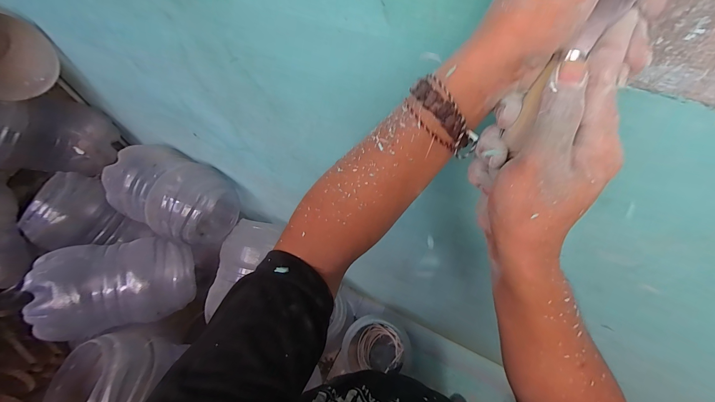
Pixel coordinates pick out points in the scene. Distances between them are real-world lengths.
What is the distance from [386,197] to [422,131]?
0.191 ft

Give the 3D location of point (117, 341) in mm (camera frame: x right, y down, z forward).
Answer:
(-559, 327, 704)

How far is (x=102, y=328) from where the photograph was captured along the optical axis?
0.845 m

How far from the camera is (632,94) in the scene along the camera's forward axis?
0.249 metres

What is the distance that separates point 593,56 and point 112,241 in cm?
122.0

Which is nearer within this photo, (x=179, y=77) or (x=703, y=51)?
(x=703, y=51)

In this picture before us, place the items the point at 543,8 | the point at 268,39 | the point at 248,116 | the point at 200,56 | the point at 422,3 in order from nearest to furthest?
the point at 543,8
the point at 422,3
the point at 268,39
the point at 200,56
the point at 248,116

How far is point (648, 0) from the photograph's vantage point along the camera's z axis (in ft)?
0.535

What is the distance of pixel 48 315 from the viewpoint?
0.762m

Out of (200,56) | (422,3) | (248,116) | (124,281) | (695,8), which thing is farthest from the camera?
(124,281)

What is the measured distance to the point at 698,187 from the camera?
282 millimetres

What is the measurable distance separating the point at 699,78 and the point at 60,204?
1316 millimetres

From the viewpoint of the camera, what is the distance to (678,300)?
1.354ft

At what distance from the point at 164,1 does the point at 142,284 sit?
717 millimetres

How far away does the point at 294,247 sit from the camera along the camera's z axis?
265mm

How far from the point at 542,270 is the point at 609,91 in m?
0.110

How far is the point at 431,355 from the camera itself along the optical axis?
4.097 feet

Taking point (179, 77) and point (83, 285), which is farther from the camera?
point (83, 285)

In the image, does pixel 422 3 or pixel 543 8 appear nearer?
pixel 543 8

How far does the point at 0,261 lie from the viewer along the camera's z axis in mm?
916

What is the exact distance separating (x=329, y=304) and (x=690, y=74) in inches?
13.05

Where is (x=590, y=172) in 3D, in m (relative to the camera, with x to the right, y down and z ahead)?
(0.129, -0.016, 0.168)

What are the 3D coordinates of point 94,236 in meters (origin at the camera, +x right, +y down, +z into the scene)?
(-0.814, 0.109, 0.935)
